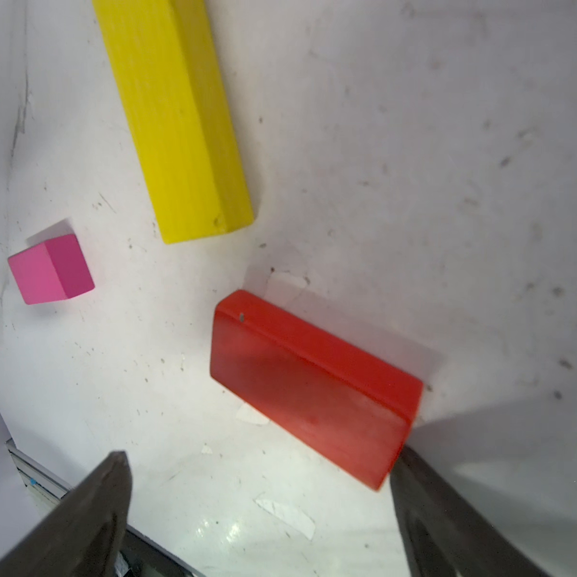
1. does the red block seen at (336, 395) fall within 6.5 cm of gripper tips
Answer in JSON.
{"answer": true}
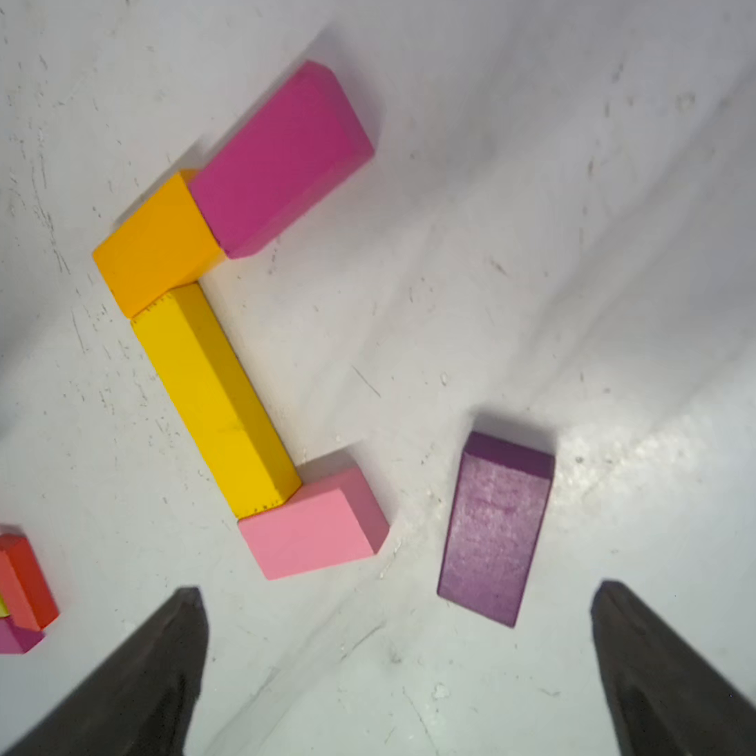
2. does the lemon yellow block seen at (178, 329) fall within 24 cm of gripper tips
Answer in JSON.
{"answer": true}
